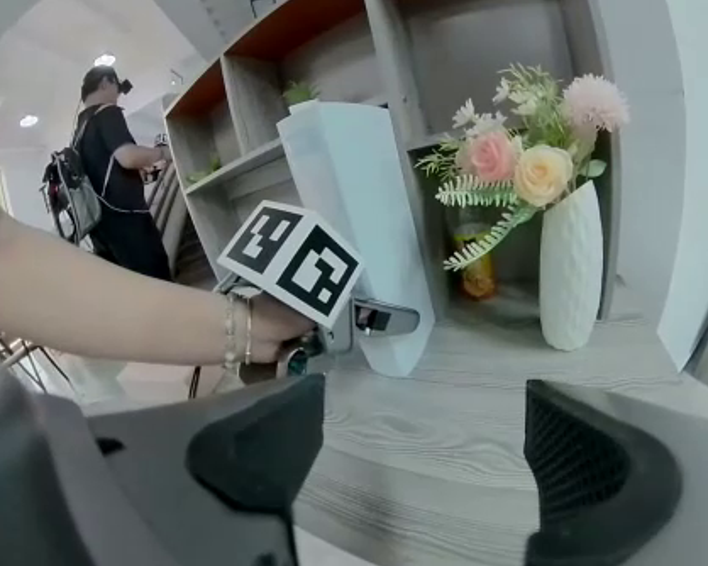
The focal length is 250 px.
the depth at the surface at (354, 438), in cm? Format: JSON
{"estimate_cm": 27}
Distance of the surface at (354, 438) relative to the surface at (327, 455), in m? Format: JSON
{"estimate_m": 0.03}
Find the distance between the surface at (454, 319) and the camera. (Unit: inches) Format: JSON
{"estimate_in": 15}
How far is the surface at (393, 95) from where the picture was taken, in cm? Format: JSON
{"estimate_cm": 27}
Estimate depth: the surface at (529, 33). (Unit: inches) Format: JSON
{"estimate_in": 8}
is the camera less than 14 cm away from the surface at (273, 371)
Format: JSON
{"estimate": false}
